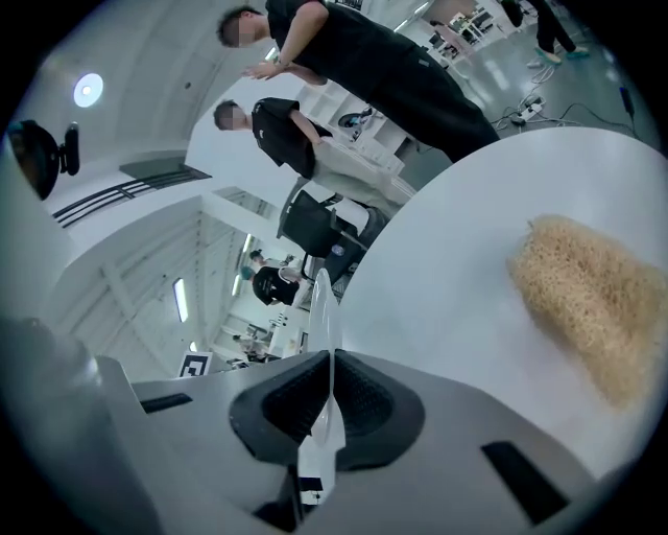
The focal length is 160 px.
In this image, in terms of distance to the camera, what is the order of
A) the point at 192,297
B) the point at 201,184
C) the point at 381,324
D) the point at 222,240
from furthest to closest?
the point at 222,240
the point at 192,297
the point at 201,184
the point at 381,324

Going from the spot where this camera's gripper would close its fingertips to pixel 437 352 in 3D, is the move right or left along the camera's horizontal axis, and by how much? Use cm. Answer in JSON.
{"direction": "right", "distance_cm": 9.9}

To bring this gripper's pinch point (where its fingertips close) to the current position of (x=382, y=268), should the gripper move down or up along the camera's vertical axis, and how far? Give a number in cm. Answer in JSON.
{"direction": "up", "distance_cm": 5.7}

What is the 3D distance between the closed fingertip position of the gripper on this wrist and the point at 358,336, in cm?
14.1

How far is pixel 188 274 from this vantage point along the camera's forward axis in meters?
2.542

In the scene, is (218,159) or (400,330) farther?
(218,159)

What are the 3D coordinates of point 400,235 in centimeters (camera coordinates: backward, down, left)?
(-23.7, -5.6, -10.5)

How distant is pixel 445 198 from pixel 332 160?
0.990 meters

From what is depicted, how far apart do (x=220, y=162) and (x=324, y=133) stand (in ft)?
8.403

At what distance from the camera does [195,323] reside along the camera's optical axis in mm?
3411

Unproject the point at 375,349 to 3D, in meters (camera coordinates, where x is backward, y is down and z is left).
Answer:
(-0.190, 0.103, -0.054)

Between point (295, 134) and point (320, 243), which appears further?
point (320, 243)

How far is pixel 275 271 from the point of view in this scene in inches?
79.98

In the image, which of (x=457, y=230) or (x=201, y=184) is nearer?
(x=457, y=230)

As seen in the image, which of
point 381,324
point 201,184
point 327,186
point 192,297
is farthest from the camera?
point 192,297

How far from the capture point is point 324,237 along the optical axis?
4.606 ft

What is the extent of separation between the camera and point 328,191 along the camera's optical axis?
149.2 centimetres

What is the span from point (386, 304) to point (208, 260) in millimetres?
4063

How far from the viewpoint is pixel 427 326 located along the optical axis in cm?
13.8

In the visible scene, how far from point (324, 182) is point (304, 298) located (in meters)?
1.271

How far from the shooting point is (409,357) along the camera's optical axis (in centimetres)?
14.0

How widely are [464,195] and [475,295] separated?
0.122 meters

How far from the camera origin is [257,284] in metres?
1.927

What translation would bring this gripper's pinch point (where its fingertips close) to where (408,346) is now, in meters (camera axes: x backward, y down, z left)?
(-0.041, 0.027, -0.086)

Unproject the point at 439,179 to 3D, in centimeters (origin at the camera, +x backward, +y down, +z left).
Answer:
(-19.0, -13.7, -15.9)

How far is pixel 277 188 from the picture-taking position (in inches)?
97.55
